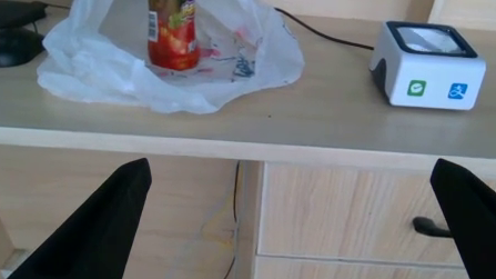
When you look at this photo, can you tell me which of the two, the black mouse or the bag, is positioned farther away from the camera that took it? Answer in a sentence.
Comparing how far the black mouse and the bag are from the camera, the farther is the black mouse.
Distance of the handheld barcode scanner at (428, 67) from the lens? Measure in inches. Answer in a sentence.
From the viewpoint of this photo, the handheld barcode scanner at (428, 67) is 14.7 in away.
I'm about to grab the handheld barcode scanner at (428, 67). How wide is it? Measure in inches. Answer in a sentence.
The handheld barcode scanner at (428, 67) is approximately 4.9 in in width.
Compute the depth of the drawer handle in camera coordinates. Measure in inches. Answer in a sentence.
The camera is separated from the drawer handle by 14.6 in.
